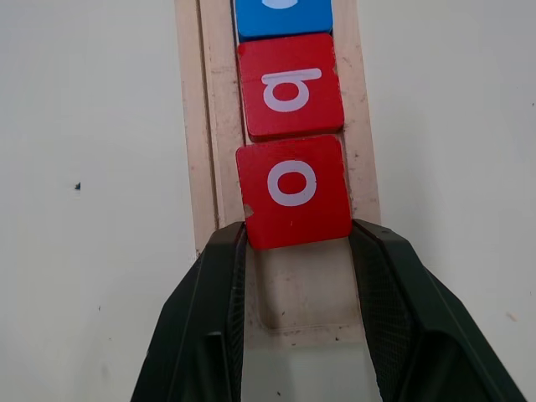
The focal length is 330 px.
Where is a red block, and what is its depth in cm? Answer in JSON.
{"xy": [291, 92], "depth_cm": 10.6}
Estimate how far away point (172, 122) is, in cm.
11.4
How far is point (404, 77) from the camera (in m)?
0.117
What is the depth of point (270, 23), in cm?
10.7
